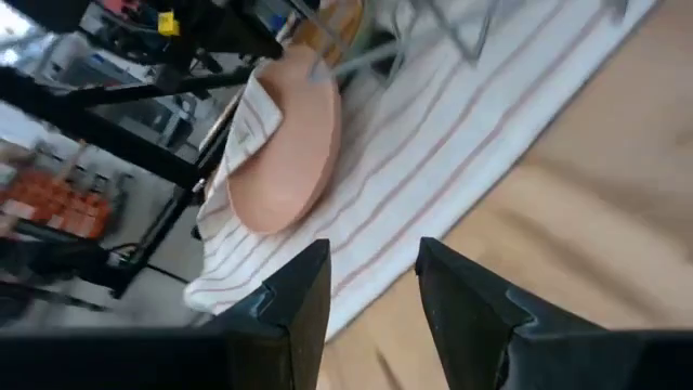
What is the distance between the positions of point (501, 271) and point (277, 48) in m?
0.309

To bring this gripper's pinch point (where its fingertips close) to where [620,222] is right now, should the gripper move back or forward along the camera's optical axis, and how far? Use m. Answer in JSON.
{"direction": "forward", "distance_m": 0.050}

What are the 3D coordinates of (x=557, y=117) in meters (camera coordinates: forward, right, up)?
(0.205, 0.124, 0.044)

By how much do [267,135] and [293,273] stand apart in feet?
1.117

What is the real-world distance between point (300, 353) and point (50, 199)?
16.090 ft

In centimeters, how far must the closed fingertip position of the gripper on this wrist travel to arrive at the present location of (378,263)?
14.6

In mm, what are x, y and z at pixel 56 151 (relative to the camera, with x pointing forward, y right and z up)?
(3924, -3270, 463)

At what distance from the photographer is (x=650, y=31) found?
18.9 cm

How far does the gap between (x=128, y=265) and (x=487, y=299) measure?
0.736 m

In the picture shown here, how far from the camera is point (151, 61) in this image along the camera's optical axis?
29.0 centimetres

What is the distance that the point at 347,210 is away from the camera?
30.3 centimetres

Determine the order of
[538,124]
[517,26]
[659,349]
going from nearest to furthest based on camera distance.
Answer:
[659,349] < [538,124] < [517,26]

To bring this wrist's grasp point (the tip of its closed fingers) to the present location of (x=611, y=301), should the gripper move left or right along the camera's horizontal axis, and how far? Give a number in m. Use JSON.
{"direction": "right", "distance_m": 0.103}

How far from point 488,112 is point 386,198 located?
9.7cm

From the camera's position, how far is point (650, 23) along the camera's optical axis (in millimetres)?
191

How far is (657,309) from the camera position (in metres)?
0.138

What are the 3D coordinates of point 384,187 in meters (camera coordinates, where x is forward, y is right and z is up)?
(0.282, 0.031, 0.003)

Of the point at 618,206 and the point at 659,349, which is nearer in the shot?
the point at 659,349

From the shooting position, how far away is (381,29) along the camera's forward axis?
1.205ft

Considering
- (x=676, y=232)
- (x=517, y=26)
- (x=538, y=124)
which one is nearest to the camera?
(x=676, y=232)

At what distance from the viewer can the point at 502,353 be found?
0.060 metres

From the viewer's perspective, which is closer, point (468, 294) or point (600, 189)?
point (468, 294)

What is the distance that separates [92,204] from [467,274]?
16.153ft

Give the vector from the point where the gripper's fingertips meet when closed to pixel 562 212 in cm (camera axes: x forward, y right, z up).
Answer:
(7.1, 10.1, 0.8)

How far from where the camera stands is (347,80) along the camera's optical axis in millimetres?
401

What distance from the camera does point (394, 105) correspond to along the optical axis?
0.322m

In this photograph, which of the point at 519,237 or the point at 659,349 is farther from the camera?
the point at 519,237
